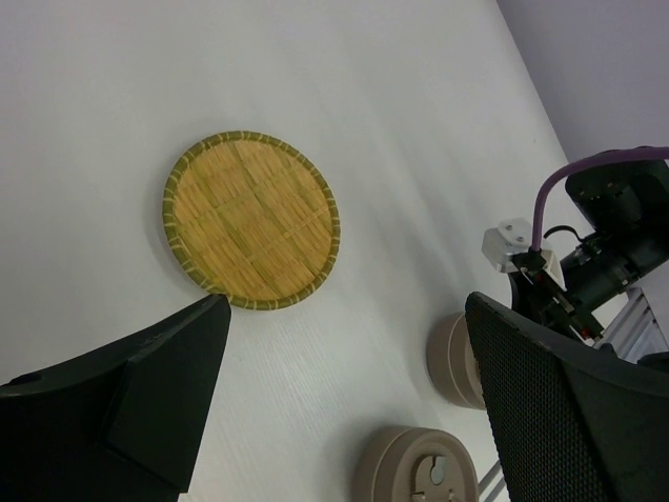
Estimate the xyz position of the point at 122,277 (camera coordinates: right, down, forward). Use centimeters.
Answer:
(-17.5, 2.2, 33.9)

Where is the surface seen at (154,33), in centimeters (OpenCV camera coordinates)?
(-17.8, -21.5, 40.4)

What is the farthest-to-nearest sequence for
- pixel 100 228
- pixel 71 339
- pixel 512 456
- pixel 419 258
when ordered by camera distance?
pixel 419 258 > pixel 100 228 > pixel 71 339 > pixel 512 456

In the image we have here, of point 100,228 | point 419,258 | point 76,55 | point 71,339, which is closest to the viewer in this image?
point 71,339

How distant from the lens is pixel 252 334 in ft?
1.267

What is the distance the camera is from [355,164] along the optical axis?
50.2 centimetres

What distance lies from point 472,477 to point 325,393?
0.170 m

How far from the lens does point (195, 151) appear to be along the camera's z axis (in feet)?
1.235

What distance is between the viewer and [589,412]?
0.072 metres

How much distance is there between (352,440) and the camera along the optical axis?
1.361 ft

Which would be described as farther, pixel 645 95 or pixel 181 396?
pixel 645 95

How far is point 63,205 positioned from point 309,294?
221 mm

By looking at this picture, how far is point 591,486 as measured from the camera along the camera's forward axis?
0.073m

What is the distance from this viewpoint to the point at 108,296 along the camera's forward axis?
331mm

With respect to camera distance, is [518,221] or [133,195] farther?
[518,221]

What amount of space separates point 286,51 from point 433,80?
25.3cm

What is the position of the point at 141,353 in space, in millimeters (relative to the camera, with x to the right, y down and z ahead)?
(-43, 23, 91)

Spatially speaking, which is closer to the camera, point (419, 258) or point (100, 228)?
point (100, 228)

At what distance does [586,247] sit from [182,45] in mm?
452

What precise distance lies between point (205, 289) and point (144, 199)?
0.322 feet

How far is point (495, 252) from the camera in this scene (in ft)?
1.242

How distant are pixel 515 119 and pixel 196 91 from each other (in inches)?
22.36

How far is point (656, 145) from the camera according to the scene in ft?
2.386
